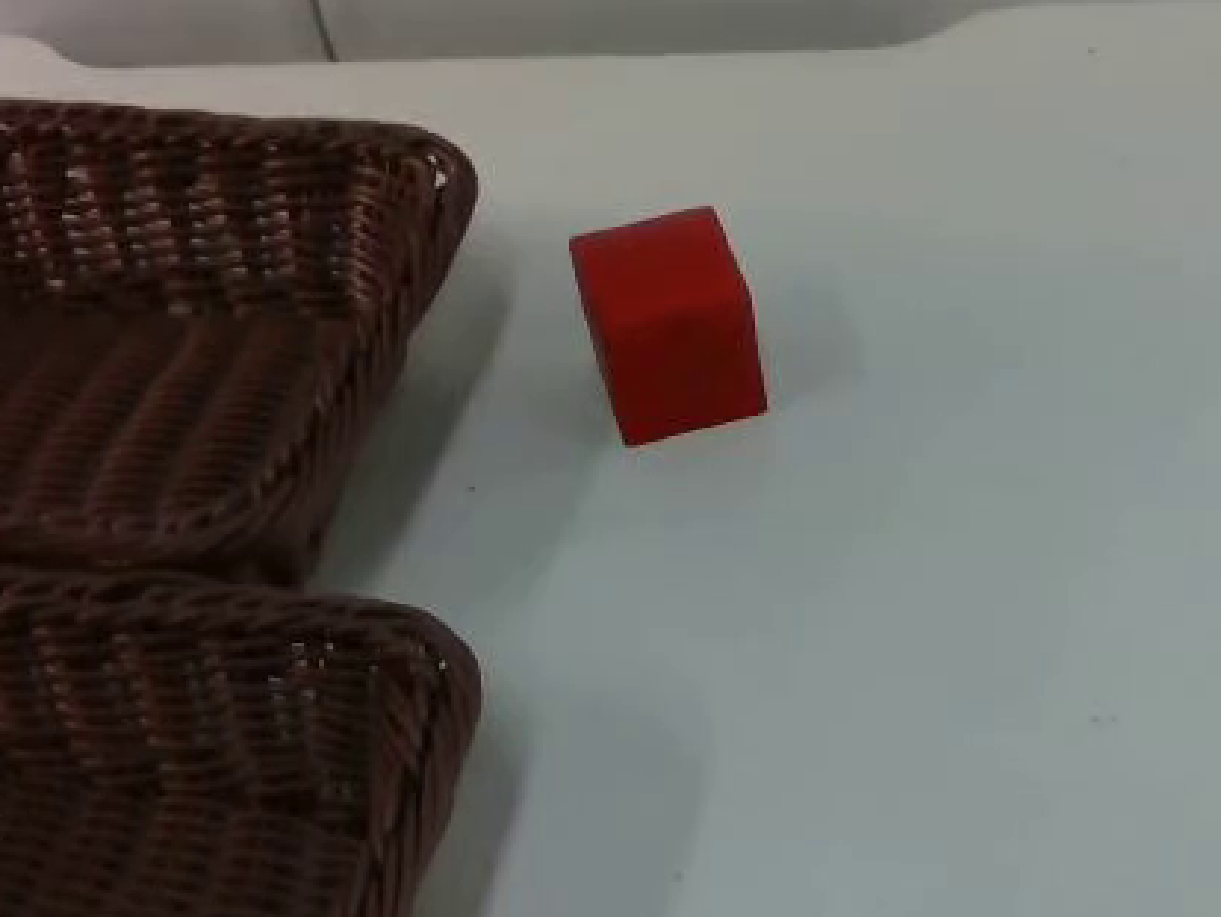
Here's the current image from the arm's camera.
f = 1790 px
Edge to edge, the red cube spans 51 mm.
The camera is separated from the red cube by 552 mm.
